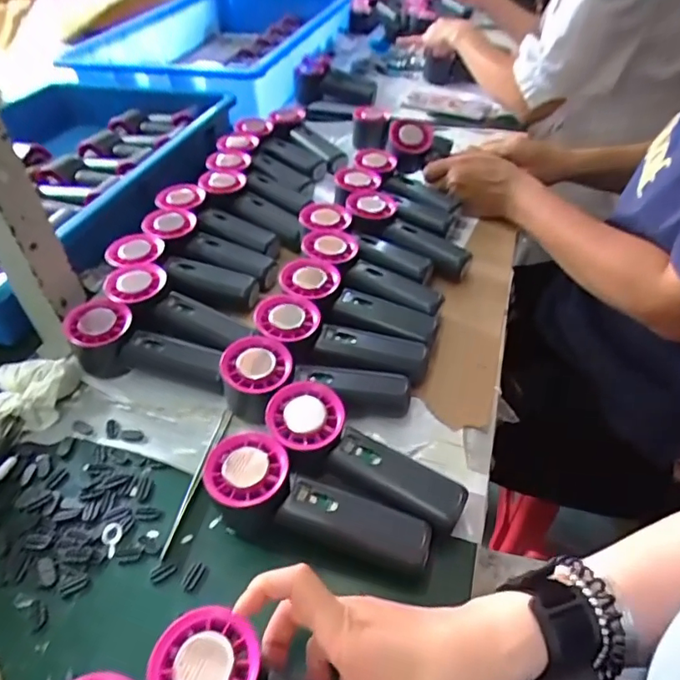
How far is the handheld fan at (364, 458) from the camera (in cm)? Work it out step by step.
Edge pixels: (272, 398), (452, 531)
True size parallel to the image plane ≈ 16.6 cm
Apparent size = √((452 - 272)² + (531 - 398)²) = 224 px
Focal length ≈ 520 px
Distance from the camera = focal length × true size / apparent size = 520 × 16.6 / 224 = 38.5 cm
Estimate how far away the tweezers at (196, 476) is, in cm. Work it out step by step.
Edge pixels: (229, 411), (159, 556)
True size parallel to the image plane ≈ 12.8 cm
Apparent size = √((229 - 159)² + (556 - 411)²) = 161 px
Distance from the camera = focal length × true size / apparent size = 520 × 12.8 / 161 = 41.3 cm
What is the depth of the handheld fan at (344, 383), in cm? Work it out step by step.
Edge pixels: (222, 384), (407, 378)
True size parallel to the image plane ≈ 15.5 cm
Apparent size = √((407 - 222)² + (384 - 378)²) = 185 px
Distance from the camera = focal length × true size / apparent size = 520 × 15.5 / 185 = 43.6 cm
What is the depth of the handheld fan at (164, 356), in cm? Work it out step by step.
Edge pixels: (64, 333), (219, 353)
True size parallel to the image plane ≈ 14.4 cm
Apparent size = √((219 - 64)² + (353 - 333)²) = 156 px
Distance from the camera = focal length × true size / apparent size = 520 × 14.4 / 156 = 48.0 cm
